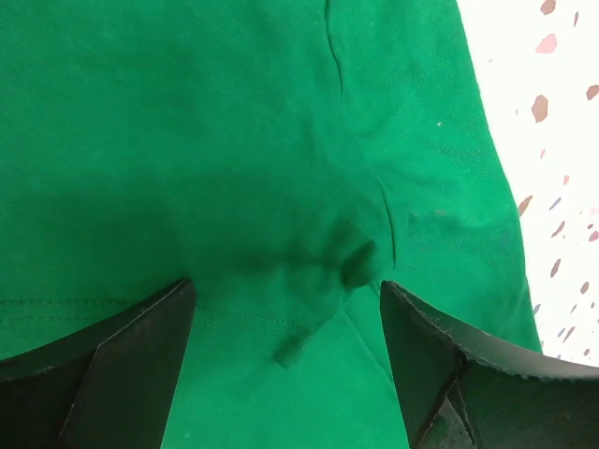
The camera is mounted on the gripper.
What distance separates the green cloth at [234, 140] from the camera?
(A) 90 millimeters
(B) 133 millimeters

B

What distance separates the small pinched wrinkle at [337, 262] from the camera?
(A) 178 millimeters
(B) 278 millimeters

A

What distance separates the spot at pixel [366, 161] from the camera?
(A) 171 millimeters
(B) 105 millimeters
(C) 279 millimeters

A

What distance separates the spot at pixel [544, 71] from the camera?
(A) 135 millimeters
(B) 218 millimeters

B

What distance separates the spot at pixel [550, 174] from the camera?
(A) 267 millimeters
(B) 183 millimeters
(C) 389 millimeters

A

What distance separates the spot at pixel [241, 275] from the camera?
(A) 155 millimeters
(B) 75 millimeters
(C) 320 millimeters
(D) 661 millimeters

A

